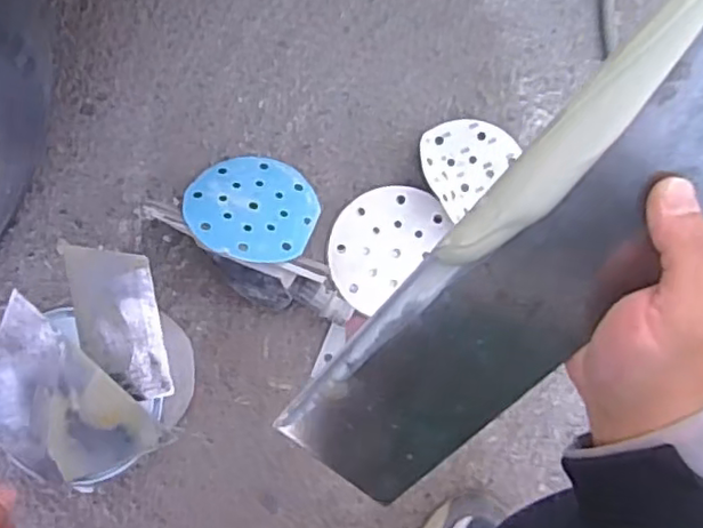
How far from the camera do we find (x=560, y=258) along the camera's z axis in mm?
344

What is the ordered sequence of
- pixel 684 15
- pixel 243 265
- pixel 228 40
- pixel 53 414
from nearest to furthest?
pixel 684 15 < pixel 53 414 < pixel 243 265 < pixel 228 40

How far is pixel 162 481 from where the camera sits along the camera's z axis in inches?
30.60

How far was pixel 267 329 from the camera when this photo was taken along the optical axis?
0.781 m

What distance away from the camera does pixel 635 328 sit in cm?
31.2

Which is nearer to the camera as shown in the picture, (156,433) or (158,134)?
(156,433)

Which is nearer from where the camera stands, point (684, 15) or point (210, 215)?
point (684, 15)

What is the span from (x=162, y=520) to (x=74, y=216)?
348 mm

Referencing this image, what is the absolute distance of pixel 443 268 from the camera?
0.360m

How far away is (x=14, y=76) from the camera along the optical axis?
532 millimetres

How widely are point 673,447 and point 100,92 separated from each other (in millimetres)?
673

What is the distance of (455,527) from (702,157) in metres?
0.542

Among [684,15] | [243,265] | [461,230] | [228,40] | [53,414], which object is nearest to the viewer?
[684,15]

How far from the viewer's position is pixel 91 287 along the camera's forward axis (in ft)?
2.020

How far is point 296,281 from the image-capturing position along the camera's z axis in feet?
2.431

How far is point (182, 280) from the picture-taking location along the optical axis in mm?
783

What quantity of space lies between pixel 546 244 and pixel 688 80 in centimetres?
9.0

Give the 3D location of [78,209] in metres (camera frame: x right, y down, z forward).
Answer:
(-0.303, -0.060, 0.780)

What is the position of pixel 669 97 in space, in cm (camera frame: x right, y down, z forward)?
(13.1, -6.8, 30.1)

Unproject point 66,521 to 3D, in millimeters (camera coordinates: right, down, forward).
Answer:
(-314, 284, 774)

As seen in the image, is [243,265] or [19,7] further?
[243,265]

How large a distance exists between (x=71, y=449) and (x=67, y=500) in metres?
0.214

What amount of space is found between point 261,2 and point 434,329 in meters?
0.543
